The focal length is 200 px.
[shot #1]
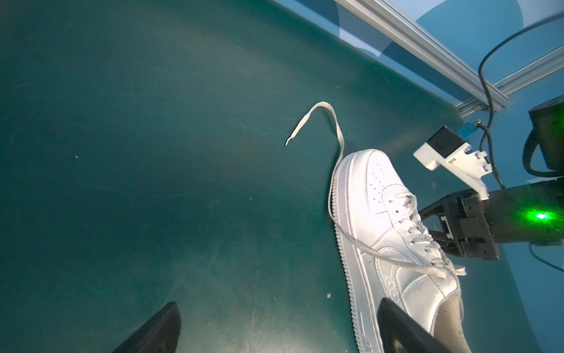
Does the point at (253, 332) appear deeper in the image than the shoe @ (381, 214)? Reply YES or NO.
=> NO
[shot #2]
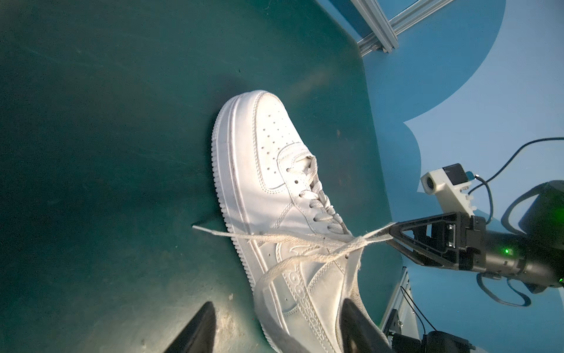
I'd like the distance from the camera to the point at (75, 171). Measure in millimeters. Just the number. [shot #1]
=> 163
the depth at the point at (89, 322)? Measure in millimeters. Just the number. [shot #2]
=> 123
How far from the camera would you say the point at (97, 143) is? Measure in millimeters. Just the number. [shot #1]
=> 174
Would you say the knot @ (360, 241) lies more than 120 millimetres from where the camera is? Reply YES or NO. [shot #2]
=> YES
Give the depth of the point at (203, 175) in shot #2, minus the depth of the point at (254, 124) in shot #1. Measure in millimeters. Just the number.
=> -65
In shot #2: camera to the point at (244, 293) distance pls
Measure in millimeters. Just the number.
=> 208
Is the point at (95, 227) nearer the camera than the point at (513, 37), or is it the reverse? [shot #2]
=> point at (95, 227)
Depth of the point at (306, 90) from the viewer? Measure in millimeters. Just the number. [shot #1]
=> 318
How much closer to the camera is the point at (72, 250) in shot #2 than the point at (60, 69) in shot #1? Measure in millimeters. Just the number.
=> 53
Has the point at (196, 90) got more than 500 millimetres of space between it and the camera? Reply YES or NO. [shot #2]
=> NO
